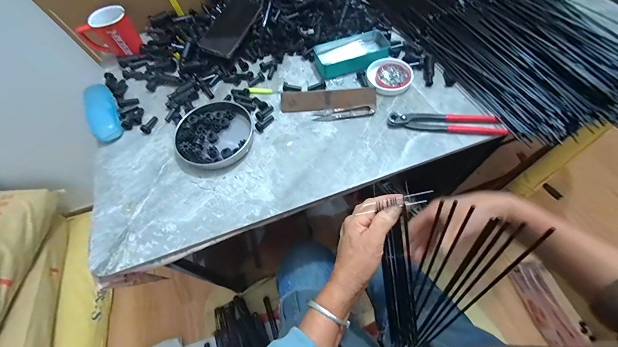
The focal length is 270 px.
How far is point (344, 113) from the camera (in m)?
0.493
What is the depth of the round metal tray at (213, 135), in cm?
48.1
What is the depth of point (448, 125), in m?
0.462
